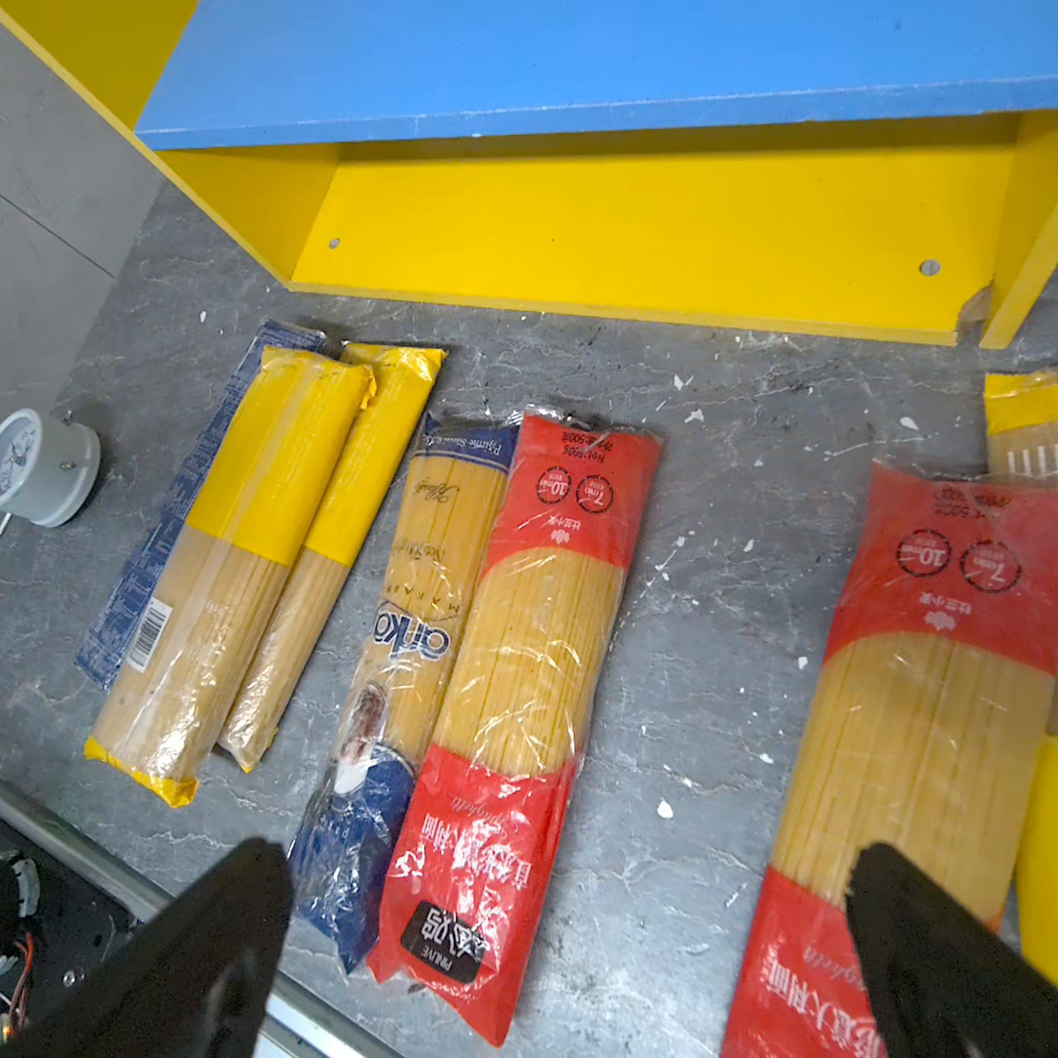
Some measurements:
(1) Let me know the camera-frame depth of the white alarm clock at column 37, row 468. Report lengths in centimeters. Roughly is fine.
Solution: Its depth is about 47 cm.
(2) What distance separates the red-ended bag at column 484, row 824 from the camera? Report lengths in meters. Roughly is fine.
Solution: That's 0.29 m.
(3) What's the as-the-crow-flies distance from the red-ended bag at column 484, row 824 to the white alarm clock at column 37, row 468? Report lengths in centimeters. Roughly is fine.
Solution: About 46 cm, straight-line.
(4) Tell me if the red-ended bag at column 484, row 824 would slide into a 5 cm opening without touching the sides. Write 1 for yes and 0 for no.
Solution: 0
